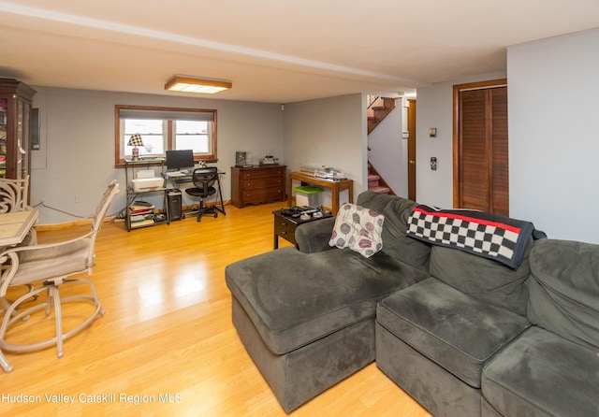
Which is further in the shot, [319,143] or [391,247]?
[319,143]

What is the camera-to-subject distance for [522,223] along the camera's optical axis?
6.20 feet

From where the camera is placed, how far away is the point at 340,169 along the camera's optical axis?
5957 millimetres

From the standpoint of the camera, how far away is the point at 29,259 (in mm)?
2221

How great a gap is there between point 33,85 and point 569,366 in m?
6.52

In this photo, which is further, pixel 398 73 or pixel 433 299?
pixel 398 73

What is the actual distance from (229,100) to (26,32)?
4.37 metres

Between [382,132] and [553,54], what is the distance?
13.3 feet

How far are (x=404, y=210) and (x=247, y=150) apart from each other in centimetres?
505

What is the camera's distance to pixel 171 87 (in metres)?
4.32

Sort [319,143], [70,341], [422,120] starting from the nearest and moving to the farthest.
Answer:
[70,341] < [422,120] < [319,143]

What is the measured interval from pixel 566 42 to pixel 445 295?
225 centimetres

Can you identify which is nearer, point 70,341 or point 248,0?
point 248,0

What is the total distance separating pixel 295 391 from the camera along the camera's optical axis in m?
1.70

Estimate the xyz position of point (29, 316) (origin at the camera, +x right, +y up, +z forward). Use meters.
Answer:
(-2.21, -0.88, 2.60)

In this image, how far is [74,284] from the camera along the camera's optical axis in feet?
10.4

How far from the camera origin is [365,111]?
548 cm

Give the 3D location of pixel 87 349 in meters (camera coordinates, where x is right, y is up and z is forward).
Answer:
(-1.48, -0.98, 2.22)

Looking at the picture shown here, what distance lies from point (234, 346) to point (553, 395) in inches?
70.3

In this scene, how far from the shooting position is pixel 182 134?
20.3 ft

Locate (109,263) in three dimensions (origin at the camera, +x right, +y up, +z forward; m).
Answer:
(-2.24, -0.64, 3.74)

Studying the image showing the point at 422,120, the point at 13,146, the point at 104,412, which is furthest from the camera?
the point at 422,120

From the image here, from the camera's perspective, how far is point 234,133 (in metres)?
6.76
